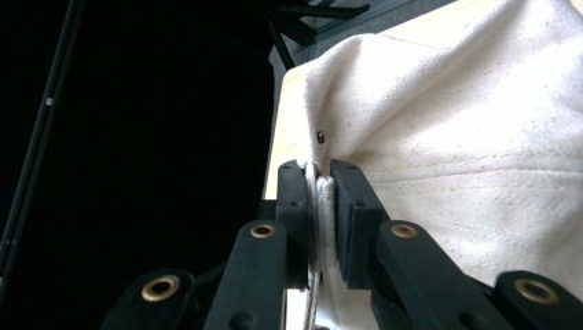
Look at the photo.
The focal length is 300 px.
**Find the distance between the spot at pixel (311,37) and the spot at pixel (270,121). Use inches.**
21.2 inches.

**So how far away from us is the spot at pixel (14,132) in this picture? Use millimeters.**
852 millimeters.

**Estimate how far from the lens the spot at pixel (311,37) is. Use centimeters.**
159.2 centimeters.

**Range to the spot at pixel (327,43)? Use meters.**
1.535 meters.

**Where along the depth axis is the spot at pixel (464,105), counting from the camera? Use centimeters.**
17.1 centimeters.

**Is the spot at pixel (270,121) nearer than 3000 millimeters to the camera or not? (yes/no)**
Yes.

